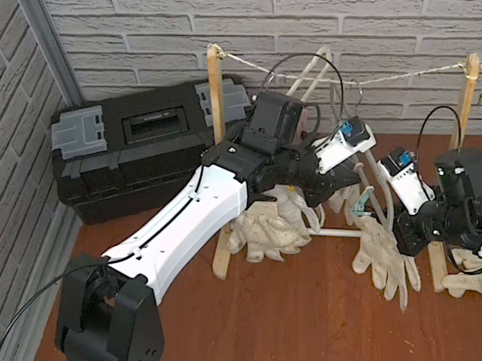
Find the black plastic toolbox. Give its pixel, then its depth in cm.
(125, 160), 95.0 cm
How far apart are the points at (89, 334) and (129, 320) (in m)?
0.07
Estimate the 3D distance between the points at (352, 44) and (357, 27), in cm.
4.1
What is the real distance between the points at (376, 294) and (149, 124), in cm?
55.6
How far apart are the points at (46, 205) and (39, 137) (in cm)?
14.8
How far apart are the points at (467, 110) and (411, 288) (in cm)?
31.2
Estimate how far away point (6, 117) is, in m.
0.92
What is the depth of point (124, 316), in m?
0.47
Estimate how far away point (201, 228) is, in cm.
55.3
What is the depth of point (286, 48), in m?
1.09
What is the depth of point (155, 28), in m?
1.06
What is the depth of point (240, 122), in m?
1.00
